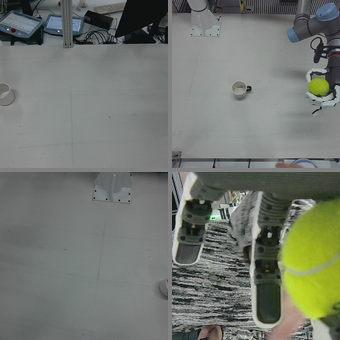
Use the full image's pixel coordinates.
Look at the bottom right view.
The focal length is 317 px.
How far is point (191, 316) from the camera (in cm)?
91.4
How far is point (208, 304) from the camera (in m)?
0.92
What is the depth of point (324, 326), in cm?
10.9
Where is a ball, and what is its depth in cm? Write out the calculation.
Pixel: (327, 258)
Endpoints: (320, 317), (327, 201)
Apparent size = √((327 - 320)² + (317 - 201)²) = 116 px
Real size ≈ 4.2 cm
Depth = focal length · real size / apparent size = 317 · 4.2 / 116 = 11.5 cm
